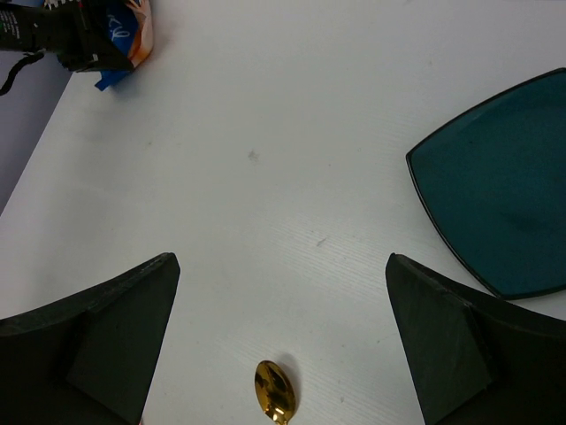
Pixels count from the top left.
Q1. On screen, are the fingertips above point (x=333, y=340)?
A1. Yes.

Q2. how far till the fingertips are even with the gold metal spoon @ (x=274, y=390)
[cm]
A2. About 1.1 centimeters.

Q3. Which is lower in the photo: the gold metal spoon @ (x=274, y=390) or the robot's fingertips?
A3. The gold metal spoon @ (x=274, y=390).

